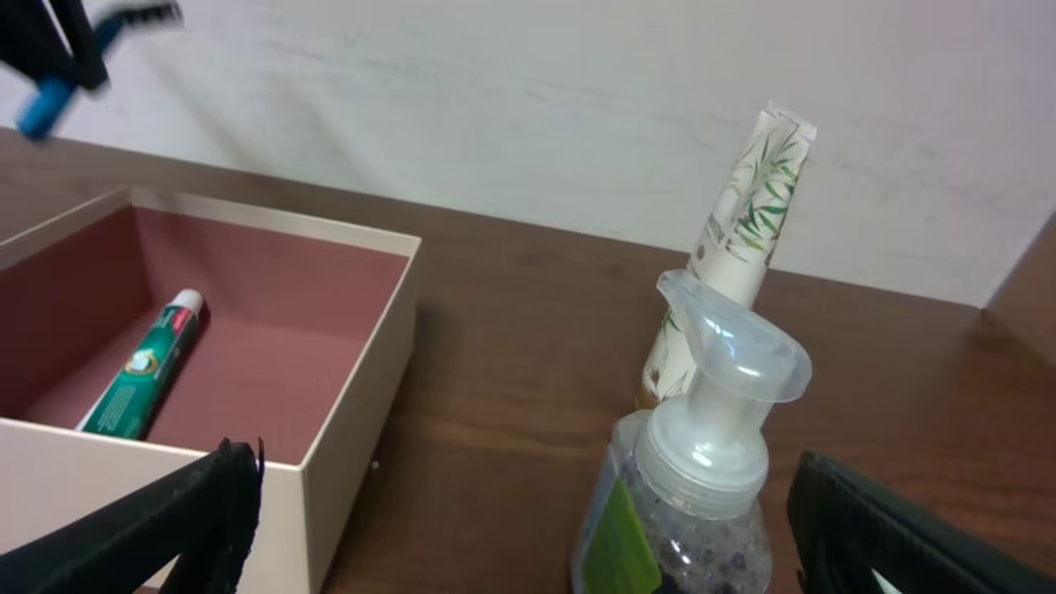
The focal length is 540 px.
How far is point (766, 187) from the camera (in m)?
0.251
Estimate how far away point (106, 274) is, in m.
0.328
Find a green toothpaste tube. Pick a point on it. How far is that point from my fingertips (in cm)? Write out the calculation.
Where the fingertips would meet: at (522, 491), depth ≈ 9.5 cm
Green toothpaste tube: at (119, 414), depth ≈ 27.7 cm
Forward = object depth - fingertip depth = 27.7 - 9.5 = 18.2 cm
Right of the fingertips ≈ -21.0 cm
Down from the fingertips ≈ 2.8 cm
Straight-line distance = √(forward² + right² + down²) = √(18.2² + (-21.0)² + 2.8²) = 27.9 cm
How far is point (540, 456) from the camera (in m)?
0.322
